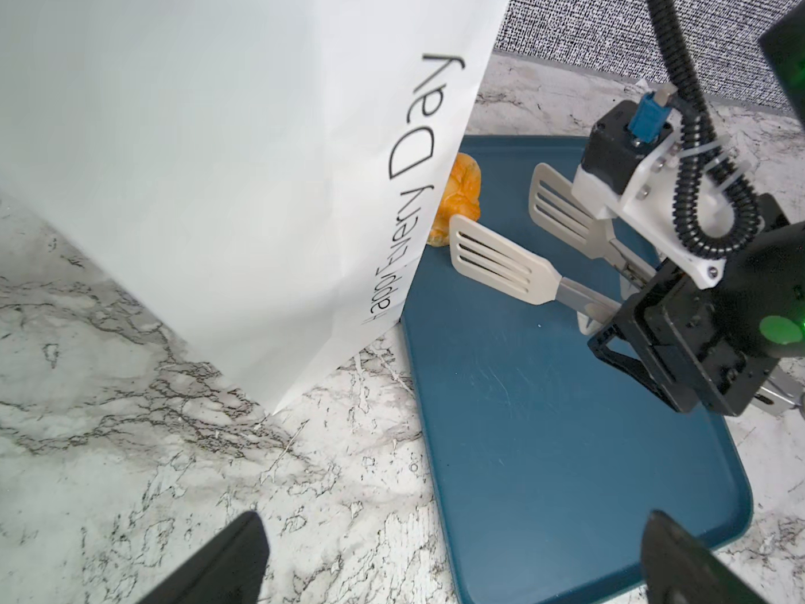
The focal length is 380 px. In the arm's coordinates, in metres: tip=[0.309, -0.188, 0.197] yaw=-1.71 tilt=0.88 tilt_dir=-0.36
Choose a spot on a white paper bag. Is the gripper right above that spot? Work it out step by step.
White paper bag: pixel (221, 114)
Going straight down, the gripper lands at: (374, 500)
Offset right in the picture ~ -0.053 m
Offset up in the picture ~ 0.070 m
Picture right, in the arm's axes = (cos(yaw), sin(yaw)) = (cos(-1.71), sin(-1.71)) = (-0.139, -0.990)
Picture up, in the arm's axes = (-sin(yaw), cos(yaw)) = (0.990, -0.139)
Move = offset right * picture right + offset up * picture up = -0.053 * (-0.139, -0.990) + 0.070 * (0.990, -0.139) = (0.077, 0.043) m
New position = tip + move = (0.309, -0.188) + (0.077, 0.043) = (0.386, -0.145) m
Distance to move = sqrt(0.077**2 + 0.043**2) = 0.088 m
Lined up (within 0.02 m)? 0.088 >= 0.02, so no
